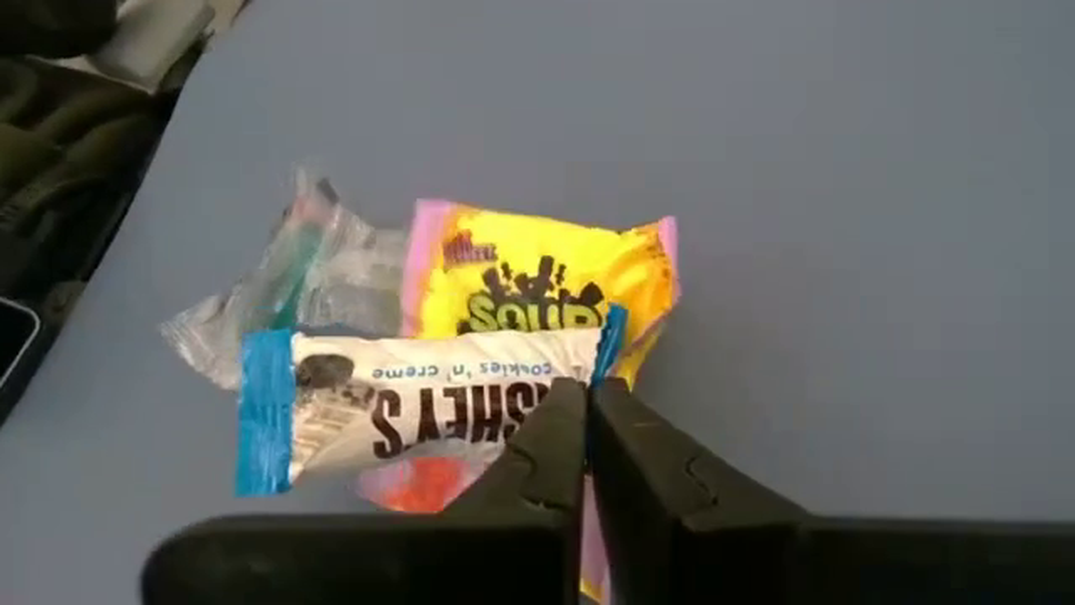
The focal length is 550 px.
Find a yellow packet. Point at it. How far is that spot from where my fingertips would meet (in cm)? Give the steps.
Where the fingertips would meet: at (594, 400), depth ≈ 10.9 cm
Yellow packet: at (509, 271), depth ≈ 12.4 cm
Forward = object depth − fingertip depth = 12.4 − 10.9 = 1.5 cm
Right of the fingertips ≈ -1.8 cm
Down from the fingertips ≈ -2.7 cm
Distance = √(forward² + right² + down²) = √(1.5² + (-1.8)² + (-2.7)²) = 3.6 cm
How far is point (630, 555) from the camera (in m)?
0.076
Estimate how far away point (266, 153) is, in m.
0.235
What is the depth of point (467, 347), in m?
0.114
